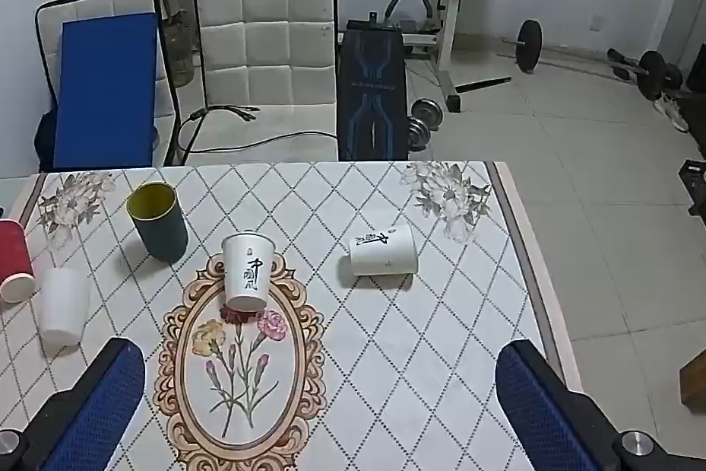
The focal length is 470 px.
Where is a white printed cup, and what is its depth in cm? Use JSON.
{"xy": [248, 270], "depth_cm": 58.1}
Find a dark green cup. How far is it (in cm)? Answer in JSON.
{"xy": [159, 221], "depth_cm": 58.2}
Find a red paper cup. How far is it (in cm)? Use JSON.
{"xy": [7, 259], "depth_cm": 57.8}
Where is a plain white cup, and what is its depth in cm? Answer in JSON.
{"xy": [61, 307], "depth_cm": 54.1}
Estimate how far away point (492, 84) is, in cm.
225.3
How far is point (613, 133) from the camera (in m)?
2.025
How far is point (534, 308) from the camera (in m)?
0.600
